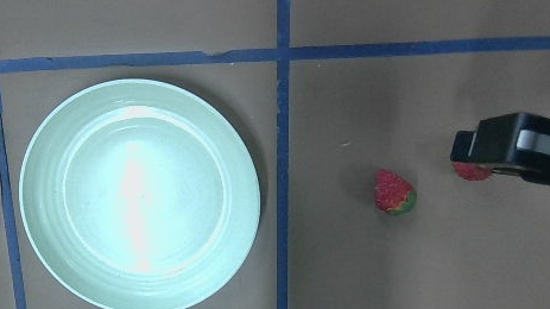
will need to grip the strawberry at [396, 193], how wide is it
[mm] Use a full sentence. The strawberry at [396, 193] measures 32 millimetres across.
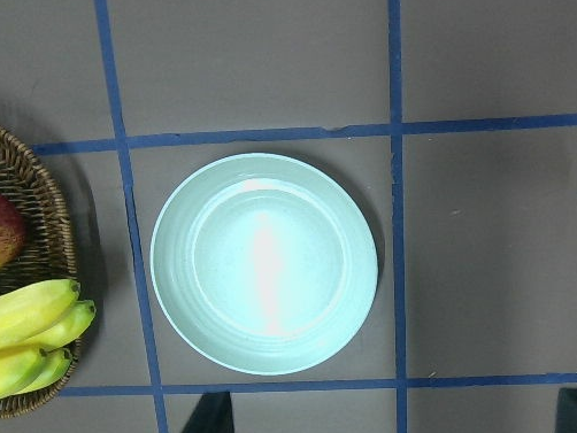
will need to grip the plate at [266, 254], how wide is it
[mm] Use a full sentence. The plate at [266, 254] measures 195 millimetres across.
